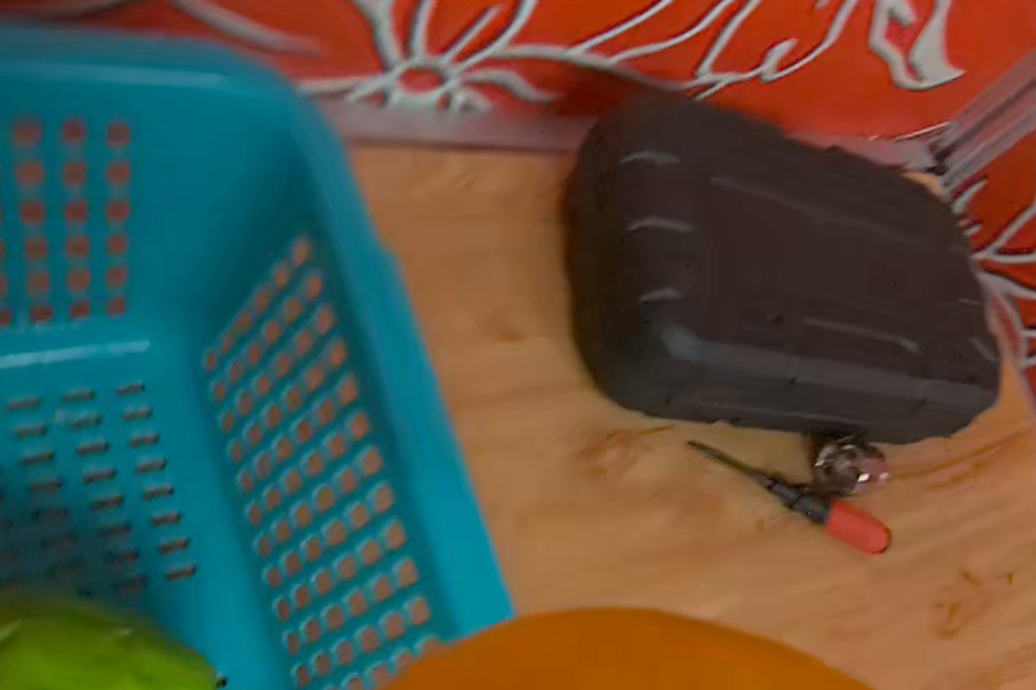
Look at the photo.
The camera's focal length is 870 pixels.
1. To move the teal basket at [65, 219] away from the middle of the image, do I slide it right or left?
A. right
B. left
B
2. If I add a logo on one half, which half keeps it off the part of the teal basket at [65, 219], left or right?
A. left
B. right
B
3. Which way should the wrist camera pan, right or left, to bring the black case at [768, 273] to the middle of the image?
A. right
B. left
A
